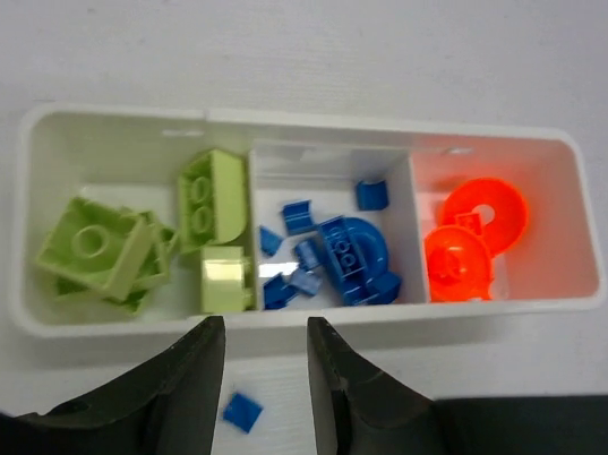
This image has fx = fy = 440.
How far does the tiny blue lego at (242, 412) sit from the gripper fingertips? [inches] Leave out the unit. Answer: 3.9
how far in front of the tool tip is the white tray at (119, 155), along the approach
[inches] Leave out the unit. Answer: 4.0
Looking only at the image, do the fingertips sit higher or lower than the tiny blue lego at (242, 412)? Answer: higher
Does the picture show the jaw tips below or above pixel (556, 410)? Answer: above
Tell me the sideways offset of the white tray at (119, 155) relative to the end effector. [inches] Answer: left by 3.1
